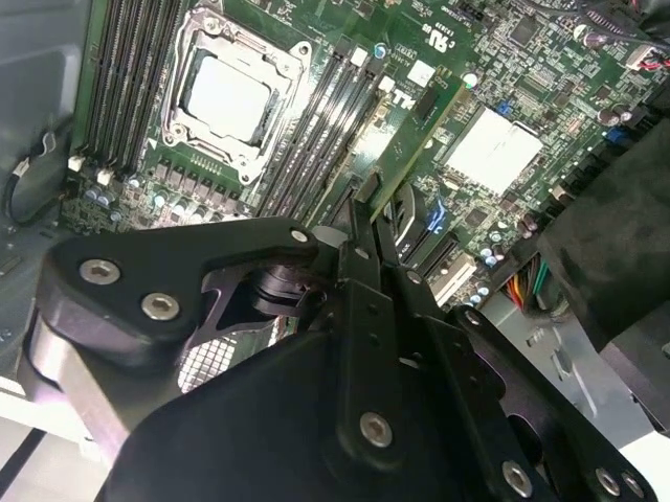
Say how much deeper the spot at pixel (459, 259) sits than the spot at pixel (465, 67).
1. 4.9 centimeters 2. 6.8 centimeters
2

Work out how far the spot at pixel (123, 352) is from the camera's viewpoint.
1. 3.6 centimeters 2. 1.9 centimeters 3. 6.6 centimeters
3

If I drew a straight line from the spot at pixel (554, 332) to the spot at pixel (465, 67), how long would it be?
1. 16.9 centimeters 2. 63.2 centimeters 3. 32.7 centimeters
1

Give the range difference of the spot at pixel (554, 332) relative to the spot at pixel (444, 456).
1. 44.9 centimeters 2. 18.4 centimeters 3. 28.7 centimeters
2

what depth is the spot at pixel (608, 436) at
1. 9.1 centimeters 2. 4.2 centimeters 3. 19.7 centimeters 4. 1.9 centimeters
3

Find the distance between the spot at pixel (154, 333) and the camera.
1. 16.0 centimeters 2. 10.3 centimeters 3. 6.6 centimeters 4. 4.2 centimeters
3

